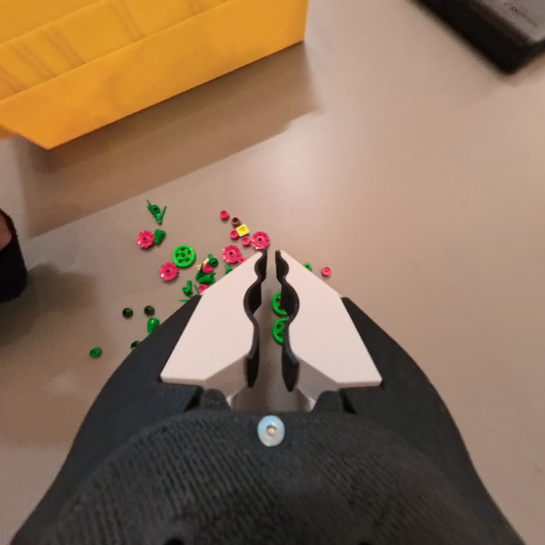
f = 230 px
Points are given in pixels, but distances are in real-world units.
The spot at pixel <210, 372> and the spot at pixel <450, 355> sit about 17.3 cm from each other.
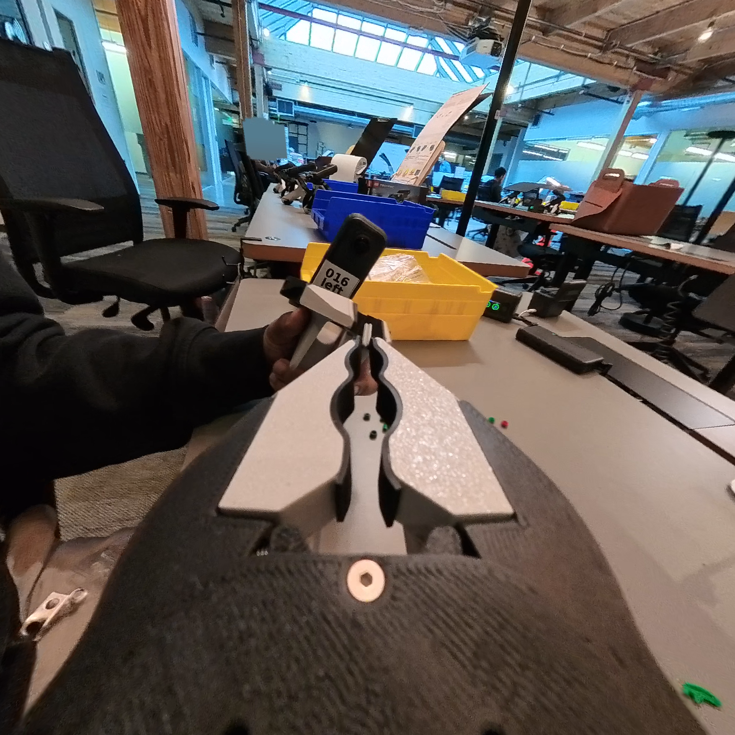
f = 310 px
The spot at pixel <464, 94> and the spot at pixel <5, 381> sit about 157.1 cm from each other.
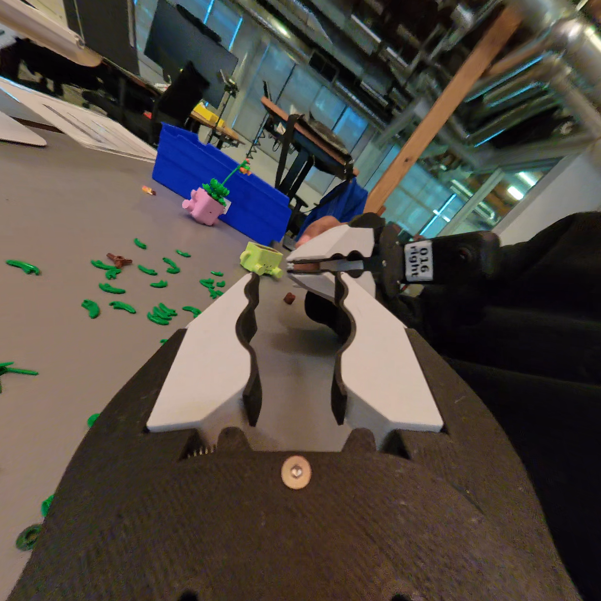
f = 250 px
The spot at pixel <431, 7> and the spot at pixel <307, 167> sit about 247.9 cm from each other.
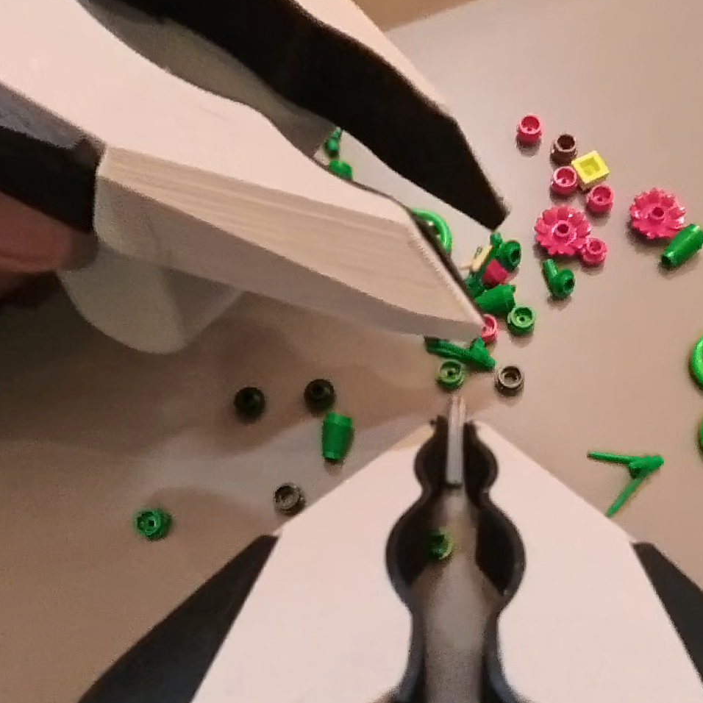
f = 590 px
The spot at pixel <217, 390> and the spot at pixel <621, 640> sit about 12.6 cm from each other.
